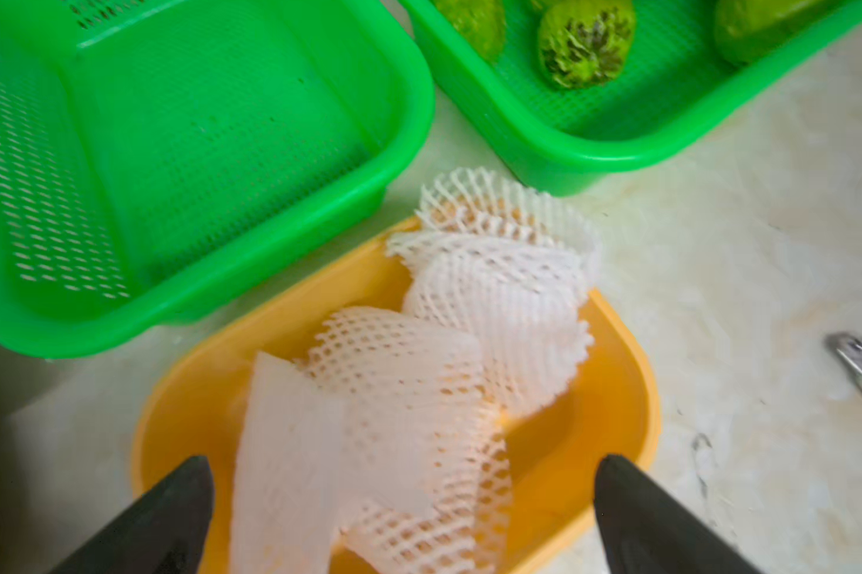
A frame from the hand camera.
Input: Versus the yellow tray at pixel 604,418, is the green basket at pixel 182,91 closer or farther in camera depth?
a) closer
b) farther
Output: b
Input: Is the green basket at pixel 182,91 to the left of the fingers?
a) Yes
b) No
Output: a
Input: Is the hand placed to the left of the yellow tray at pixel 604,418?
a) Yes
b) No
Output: a
